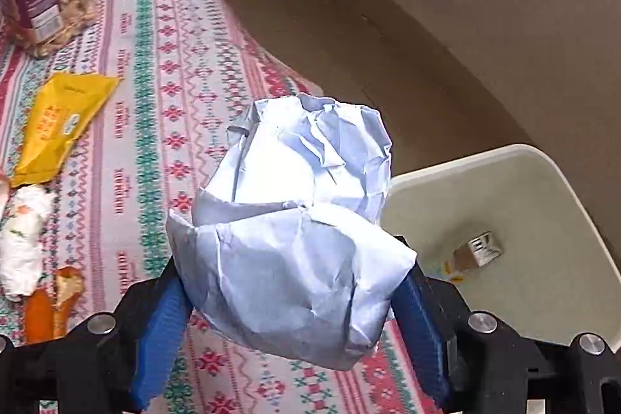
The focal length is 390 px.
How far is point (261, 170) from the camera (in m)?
0.120
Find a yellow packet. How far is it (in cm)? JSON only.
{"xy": [69, 101], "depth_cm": 31.1}
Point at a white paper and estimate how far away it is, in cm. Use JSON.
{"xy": [284, 256], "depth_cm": 9.3}
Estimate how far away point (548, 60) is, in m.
0.534
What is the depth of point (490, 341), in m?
0.067
